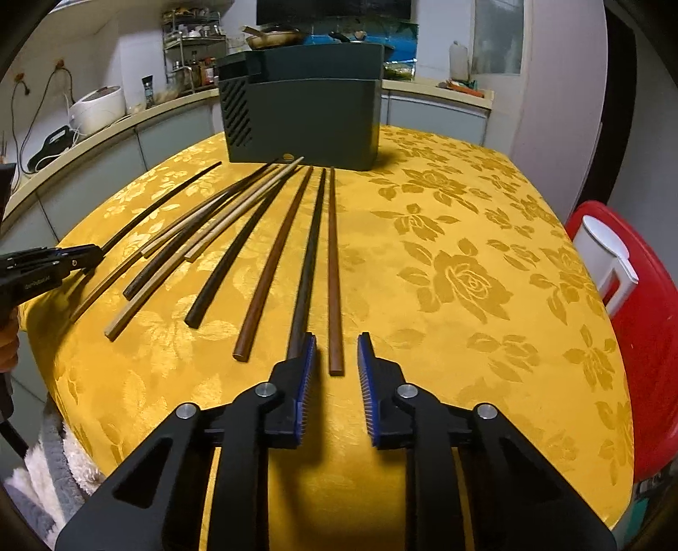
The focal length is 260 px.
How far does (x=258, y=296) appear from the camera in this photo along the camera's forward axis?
0.489ft

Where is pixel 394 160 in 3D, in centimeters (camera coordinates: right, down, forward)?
(8.1, -16.5, 33.3)

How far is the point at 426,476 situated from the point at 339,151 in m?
0.313

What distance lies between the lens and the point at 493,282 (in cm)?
16.6

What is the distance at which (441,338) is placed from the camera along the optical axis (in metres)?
0.135

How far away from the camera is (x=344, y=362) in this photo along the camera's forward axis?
0.411 feet

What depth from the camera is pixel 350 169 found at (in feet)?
0.983

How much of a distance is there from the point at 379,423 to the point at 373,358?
0.033 metres

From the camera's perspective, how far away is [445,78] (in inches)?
40.80

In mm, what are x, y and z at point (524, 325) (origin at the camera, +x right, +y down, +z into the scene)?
(124, 31, 138)

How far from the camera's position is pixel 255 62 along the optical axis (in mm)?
237

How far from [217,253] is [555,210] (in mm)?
970

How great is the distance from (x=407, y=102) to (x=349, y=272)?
36.47 inches

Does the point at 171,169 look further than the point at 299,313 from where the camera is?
Yes

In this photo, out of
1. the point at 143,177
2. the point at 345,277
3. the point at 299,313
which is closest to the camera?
the point at 299,313

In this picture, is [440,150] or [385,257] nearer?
[385,257]

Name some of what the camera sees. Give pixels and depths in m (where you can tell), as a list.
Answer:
- rice cooker (98, 108)
- red seat (644, 339)
- reddish-brown chopstick (334, 254): 0.182 m
- black chopstick (312, 254): 0.180 m
- holder (305, 119): 0.266 m

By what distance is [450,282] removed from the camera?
165mm
